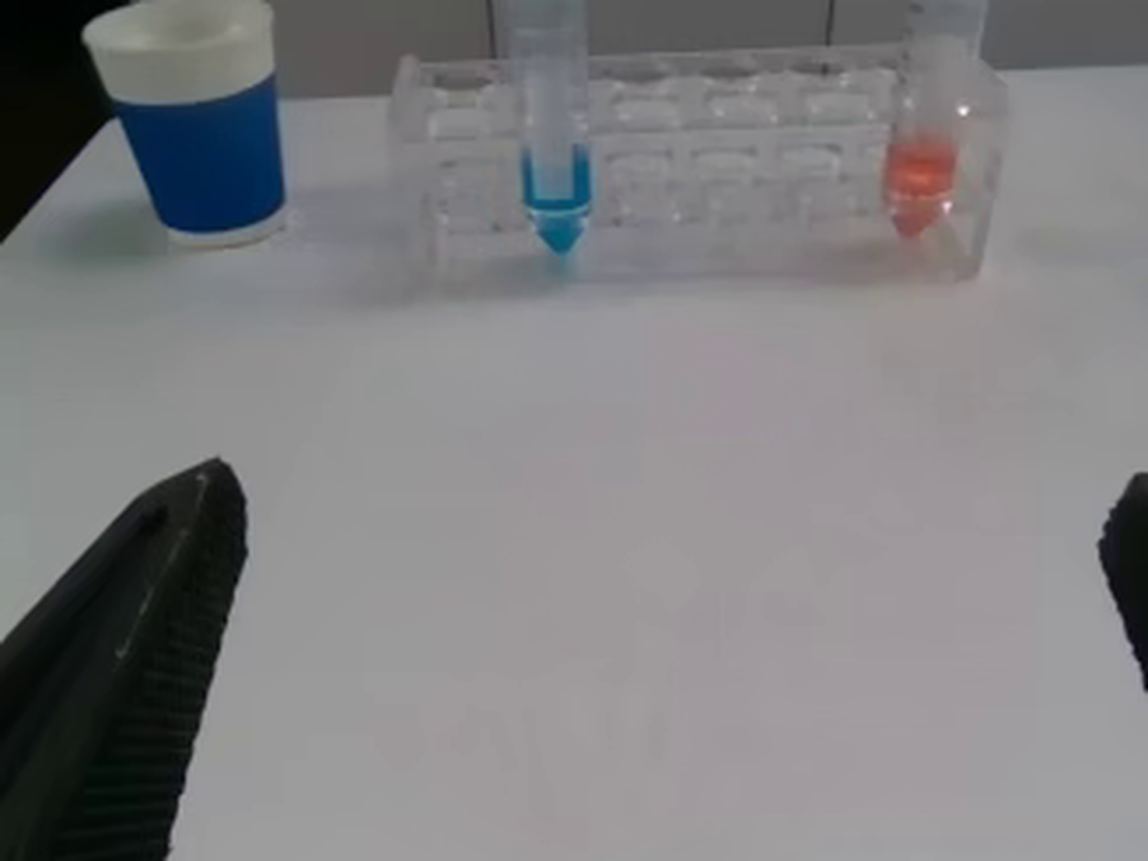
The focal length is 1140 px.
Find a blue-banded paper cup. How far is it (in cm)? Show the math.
Position in the image: (180, 47)
Edge pixels: (123, 127), (273, 115)
Size in pixels = sqrt((273 - 123)^2 + (127 - 115)^2) = 150 px
True size ≈ 6.1 cm
Depth = focal length * true size / size in pixels = 1140 * 6.1 / 150 = 46.4 cm
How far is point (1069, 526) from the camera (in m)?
0.34
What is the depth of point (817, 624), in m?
0.32
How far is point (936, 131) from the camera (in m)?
0.43
